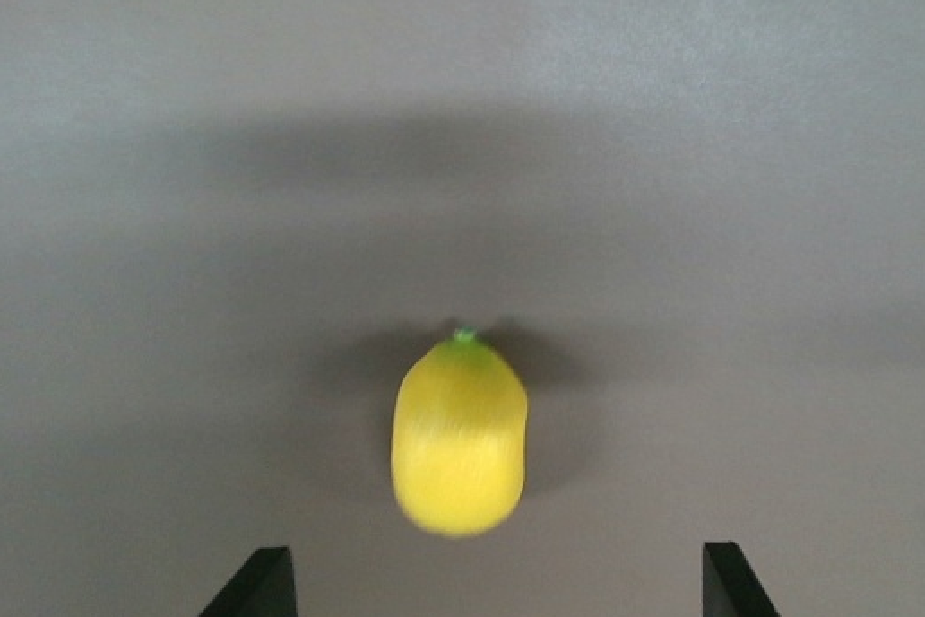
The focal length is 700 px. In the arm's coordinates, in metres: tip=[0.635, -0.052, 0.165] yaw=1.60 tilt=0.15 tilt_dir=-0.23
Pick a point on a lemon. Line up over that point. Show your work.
Lemon: at (459, 409)
Spot straight below the gripper: (532, 337)
Offset right in the image ~ -0.027 m
Offset up in the image ~ -0.014 m
Image right, in the arm's axes = (cos(yaw), sin(yaw)) = (cos(1.60), sin(1.60)) = (-0.029, 1.000)
Image up, in the arm's axes = (-sin(yaw), cos(yaw)) = (-1.000, -0.029)
Move = offset right * image right + offset up * image up = -0.027 * (-0.029, 1.000) + (-0.014) * (-1.000, -0.029) = (0.015, -0.027) m
Goal = tip + move = (0.635, -0.052) + (0.015, -0.027) = (0.650, -0.079) m
Length of the move = sqrt(0.015**2 + (-0.027)**2) = 0.031 m
Already lined up (within 0.02 m)? 0.031 >= 0.02, so no
